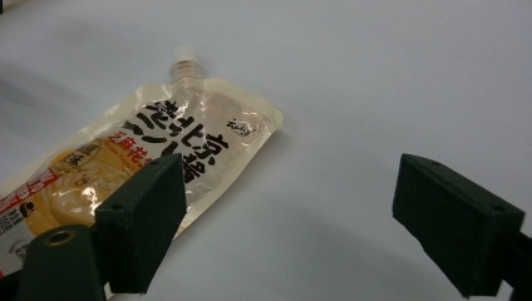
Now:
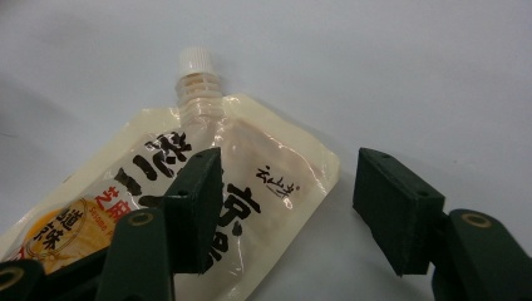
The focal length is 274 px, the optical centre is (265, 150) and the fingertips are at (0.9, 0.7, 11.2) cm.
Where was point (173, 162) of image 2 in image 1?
[166, 119]
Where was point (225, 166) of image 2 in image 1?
[204, 122]
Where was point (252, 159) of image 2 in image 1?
[224, 116]
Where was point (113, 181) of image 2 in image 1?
[121, 128]
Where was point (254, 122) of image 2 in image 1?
[226, 93]
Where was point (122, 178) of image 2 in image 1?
[128, 126]
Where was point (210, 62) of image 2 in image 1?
[196, 55]
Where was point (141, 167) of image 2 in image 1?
[143, 120]
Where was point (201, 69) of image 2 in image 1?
[189, 59]
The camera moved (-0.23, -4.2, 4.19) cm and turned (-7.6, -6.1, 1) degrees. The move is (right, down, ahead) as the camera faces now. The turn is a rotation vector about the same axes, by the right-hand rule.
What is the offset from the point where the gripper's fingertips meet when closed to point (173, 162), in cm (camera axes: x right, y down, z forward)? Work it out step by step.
In image 1: (166, 119)
Lens distortion: small
With the camera's turn undone = (166, 119) rotated by (7.6, 6.1, -1) degrees = (195, 84)
Disparity in y = 84 - 162 = -78 px
Pixels from centre = 84 - 150 = -66 px
Depth = (focal length * move down - pixels from centre * move ahead) / disparity = (274 * (-4.2) - (-66) * 4.19) / (-78) = (-1150.8 - (-276.54)) / (-78) = -874.26 / (-78) = 11.2 cm
Right of the camera = (x - centre x) * depth / focal length = (173 - 265) * 11.2 / 274 = -3.8 cm
Down from the camera = (y - centre y) * depth / focal length = (162 - 150) * 11.2 / 274 = 0.5 cm
From the fingertips = (right, down, depth) - fingertips = (-3.8, 0.5, 11.2) - (0.9, 0.7, 11.2) = (-4.7, -0.2, 0.0) cm
If I closed now, would that point be between the fingertips? maybe
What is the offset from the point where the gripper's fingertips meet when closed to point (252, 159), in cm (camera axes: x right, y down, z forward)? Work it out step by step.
In image 1: (224, 116)
Lens distortion: small
With the camera's turn undone = (224, 116) rotated by (7.6, 6.1, -1) degrees = (252, 79)
Disparity in y = 79 - 159 = -80 px
Pixels from centre = 79 - 150 = -71 px
Depth = (focal length * move down - pixels from centre * move ahead) / disparity = (274 * (-4.2) - (-71) * 4.19) / (-80) = (-1150.8 - (-297.49)) / (-80) = -853.31 / (-80) = 10.7 cm
Right of the camera = (x - centre x) * depth / focal length = (252 - 265) * 10.7 / 274 = -0.5 cm
Down from the camera = (y - centre y) * depth / focal length = (159 - 150) * 10.7 / 274 = 0.4 cm
From the fingertips = (right, down, depth) - fingertips = (-0.5, 0.4, 10.7) - (0.9, 0.7, 11.2) = (-1.4, -0.3, -0.5) cm
If I closed now, would that point be between the fingertips? yes
